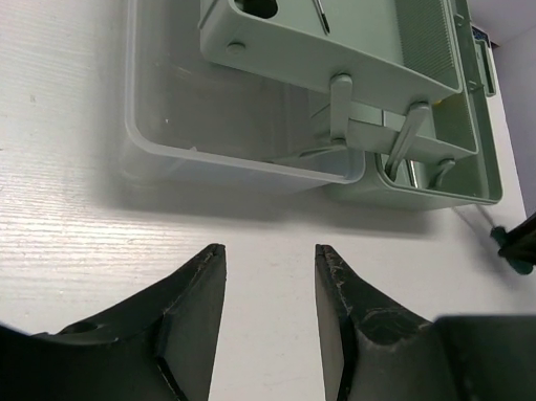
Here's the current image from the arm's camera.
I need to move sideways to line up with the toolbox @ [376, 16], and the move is 0.073 meters to the right.
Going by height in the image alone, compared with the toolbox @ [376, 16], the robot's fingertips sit lower.
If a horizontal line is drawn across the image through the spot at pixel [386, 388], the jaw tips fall above it.
